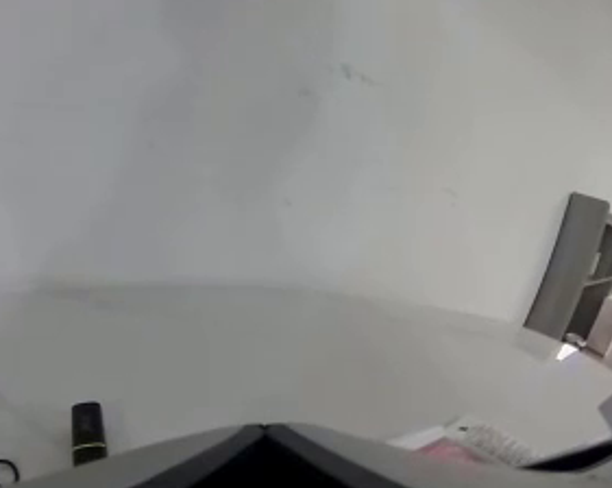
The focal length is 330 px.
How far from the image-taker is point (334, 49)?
42.0 centimetres

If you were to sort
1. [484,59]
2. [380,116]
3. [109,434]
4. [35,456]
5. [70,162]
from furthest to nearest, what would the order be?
[484,59] → [380,116] → [70,162] → [109,434] → [35,456]

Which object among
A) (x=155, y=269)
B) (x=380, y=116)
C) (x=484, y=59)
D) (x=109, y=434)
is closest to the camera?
(x=109, y=434)

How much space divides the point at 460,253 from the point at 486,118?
0.878ft

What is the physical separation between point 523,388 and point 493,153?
0.460 m

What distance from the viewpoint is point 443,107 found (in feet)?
1.783

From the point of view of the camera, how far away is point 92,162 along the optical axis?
1.009 feet

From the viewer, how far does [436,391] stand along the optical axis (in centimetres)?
32.2

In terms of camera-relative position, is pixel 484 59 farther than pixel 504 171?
No

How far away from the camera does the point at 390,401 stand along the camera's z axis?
11.45 inches

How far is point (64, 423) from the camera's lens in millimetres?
166

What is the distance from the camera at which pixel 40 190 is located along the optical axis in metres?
0.282

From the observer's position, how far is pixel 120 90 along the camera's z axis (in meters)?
0.302

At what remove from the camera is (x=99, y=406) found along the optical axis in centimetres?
17.6

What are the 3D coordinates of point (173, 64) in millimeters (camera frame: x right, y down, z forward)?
(-141, -204, 323)

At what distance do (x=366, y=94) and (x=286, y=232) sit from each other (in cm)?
23.4

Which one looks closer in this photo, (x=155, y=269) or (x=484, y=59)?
(x=155, y=269)

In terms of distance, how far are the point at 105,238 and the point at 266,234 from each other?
0.688 ft

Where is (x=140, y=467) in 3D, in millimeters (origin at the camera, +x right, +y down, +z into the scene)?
(-39, 56, 64)

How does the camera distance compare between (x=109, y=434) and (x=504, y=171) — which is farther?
(x=504, y=171)

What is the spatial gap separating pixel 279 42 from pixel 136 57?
17.5 cm

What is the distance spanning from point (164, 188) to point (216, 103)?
0.119 meters

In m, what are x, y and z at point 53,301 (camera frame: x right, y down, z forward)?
(-0.275, 0.062, 0.289)
